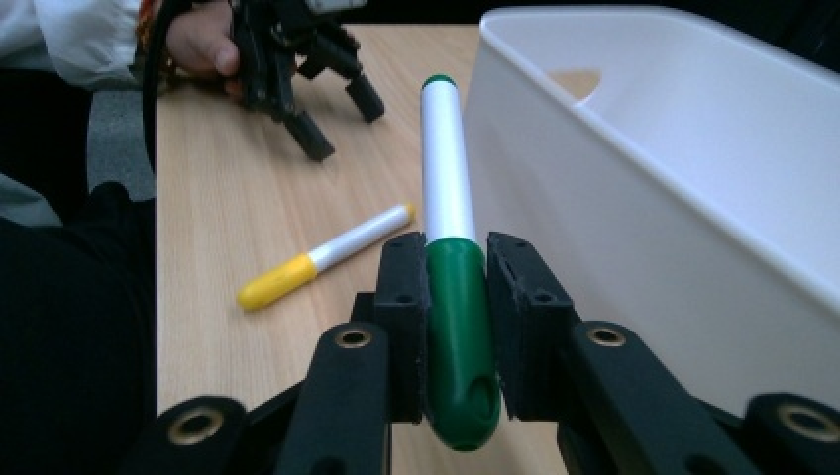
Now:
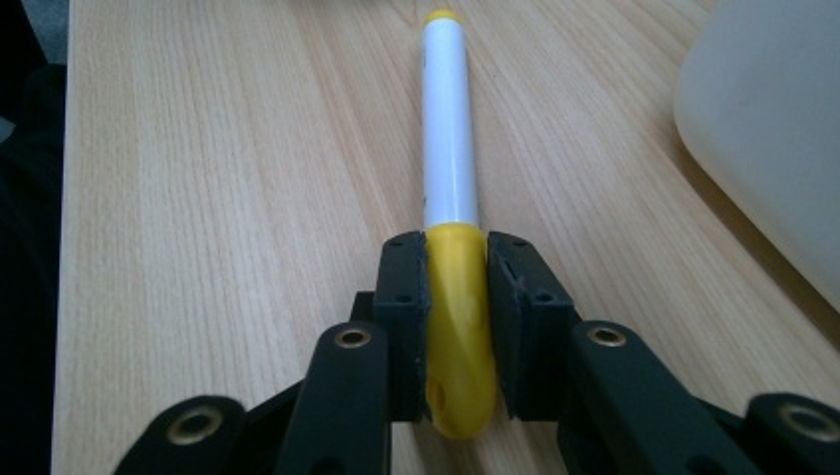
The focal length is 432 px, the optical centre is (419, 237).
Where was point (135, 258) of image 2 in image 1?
[192, 275]
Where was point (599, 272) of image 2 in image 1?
hidden
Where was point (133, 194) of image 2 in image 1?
[191, 249]
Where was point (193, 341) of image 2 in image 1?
[219, 308]
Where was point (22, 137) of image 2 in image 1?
[88, 222]
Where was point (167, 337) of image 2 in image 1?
[207, 306]
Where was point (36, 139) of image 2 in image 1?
[97, 224]
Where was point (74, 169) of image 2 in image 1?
[162, 236]
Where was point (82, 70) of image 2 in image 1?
[164, 191]
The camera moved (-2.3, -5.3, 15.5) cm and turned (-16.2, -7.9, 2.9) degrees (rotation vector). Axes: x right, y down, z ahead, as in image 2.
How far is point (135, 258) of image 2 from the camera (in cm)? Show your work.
In image 1: (192, 275)
Lens distortion: small
Corrected for the turn = (192, 275) rotated by (16.2, 7.9, -2.9) degrees = (260, 162)
Disparity in x = 260 − 135 = 125 px
Pixels from centre = 260 − 419 = -159 px
Depth = (focal length × move right − pixels from centre × move ahead) / disparity = (432 × (-2.3) − (-159) × 15.5) / 125 = (-993.6 − (-2464.5)) / 125 = 1470.9 / 125 = 11.8 cm
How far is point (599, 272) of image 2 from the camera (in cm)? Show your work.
In image 1: hidden, so can't triangulate
Depth ≈ 11.7 cm
